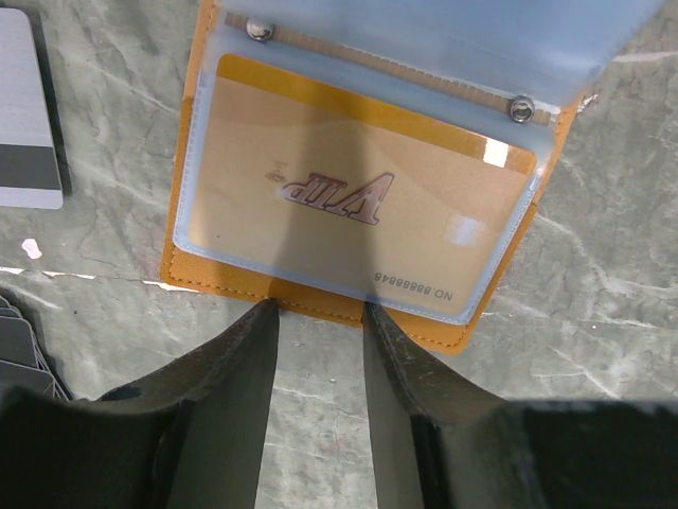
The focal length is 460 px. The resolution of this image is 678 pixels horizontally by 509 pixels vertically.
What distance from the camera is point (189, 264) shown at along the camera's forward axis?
143 mm

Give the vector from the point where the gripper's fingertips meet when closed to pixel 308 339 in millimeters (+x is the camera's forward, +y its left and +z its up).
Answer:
(11, 4, -12)

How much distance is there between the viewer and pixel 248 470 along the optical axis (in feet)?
0.331

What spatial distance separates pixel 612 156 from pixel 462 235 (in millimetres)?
50

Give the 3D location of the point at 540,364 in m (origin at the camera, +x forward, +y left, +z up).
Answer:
(0.162, -0.072, -0.039)

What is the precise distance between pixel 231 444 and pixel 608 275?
128 mm

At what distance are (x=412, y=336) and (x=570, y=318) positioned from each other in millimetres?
54

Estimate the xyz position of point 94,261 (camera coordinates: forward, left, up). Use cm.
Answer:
(15.1, 8.1, -0.2)

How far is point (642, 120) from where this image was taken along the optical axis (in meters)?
0.128

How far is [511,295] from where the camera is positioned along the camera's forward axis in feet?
0.497

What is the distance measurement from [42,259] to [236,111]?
89 mm

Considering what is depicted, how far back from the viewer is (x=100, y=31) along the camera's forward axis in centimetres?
12.3

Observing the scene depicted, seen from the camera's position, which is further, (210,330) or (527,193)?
(210,330)

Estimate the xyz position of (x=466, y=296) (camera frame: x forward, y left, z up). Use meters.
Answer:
(0.140, -0.039, -0.013)

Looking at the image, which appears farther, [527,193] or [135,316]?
[135,316]

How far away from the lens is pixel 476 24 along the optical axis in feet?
0.373

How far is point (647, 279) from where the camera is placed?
0.485 ft

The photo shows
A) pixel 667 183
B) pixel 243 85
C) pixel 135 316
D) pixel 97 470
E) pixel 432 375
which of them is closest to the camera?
pixel 97 470

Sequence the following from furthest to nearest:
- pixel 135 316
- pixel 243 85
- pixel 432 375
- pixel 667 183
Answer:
pixel 135 316 → pixel 667 183 → pixel 243 85 → pixel 432 375

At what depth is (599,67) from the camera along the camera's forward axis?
122mm

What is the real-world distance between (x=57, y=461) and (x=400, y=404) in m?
0.046

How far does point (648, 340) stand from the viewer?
157 millimetres

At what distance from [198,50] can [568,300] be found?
5.37 inches

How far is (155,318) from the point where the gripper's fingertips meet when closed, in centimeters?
5.9

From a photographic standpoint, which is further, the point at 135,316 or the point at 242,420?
the point at 135,316

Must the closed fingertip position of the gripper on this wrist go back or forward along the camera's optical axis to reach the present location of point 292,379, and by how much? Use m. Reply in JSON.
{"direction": "forward", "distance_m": 0.018}

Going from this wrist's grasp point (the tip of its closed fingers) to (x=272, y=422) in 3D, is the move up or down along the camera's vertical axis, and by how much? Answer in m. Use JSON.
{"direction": "down", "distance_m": 0.047}
